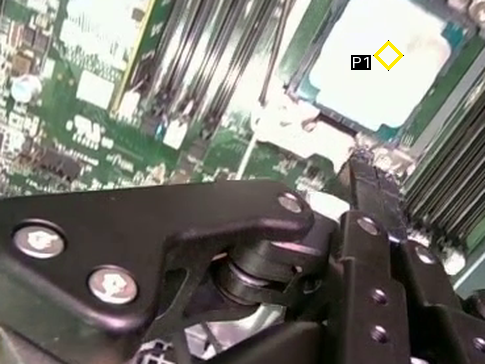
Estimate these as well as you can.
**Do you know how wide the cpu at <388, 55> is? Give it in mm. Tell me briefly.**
44 mm or so.

